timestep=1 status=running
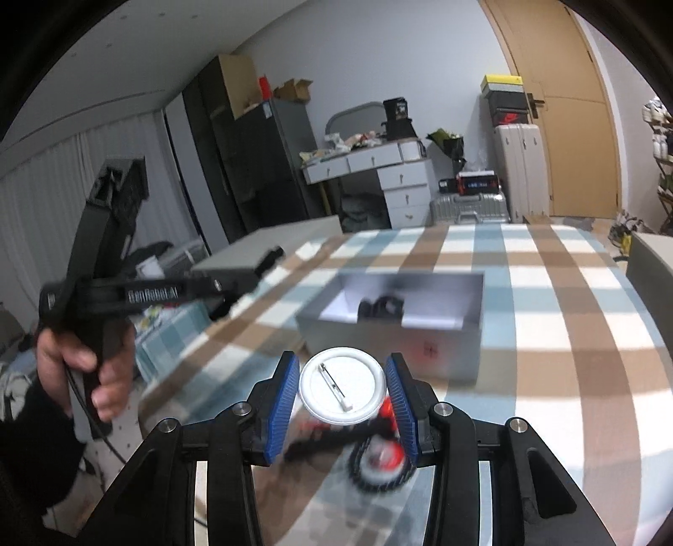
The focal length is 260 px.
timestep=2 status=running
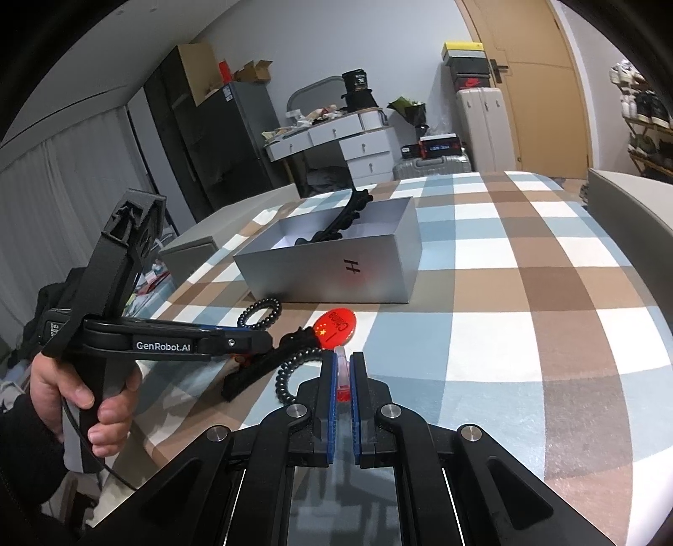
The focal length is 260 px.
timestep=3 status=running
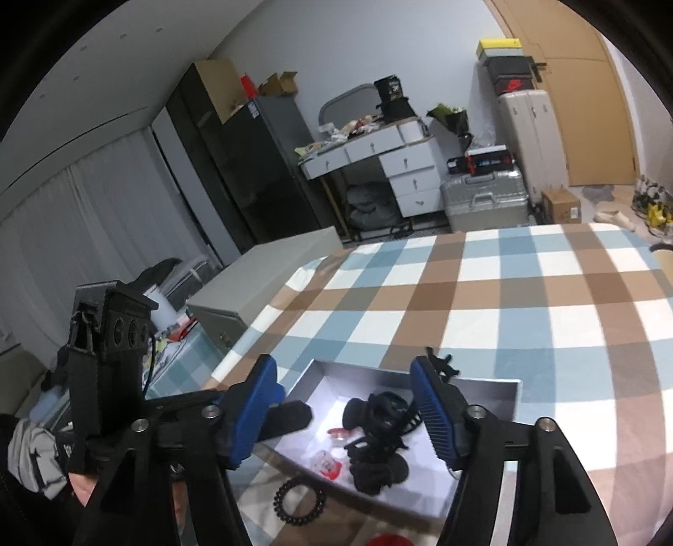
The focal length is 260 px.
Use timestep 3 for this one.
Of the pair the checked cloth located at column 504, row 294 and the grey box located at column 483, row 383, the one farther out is the checked cloth.
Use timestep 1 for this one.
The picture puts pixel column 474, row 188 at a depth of 124 centimeters.
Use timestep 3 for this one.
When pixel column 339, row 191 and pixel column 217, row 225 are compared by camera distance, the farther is pixel column 217, row 225.
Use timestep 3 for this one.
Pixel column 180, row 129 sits 203 centimeters from the camera.
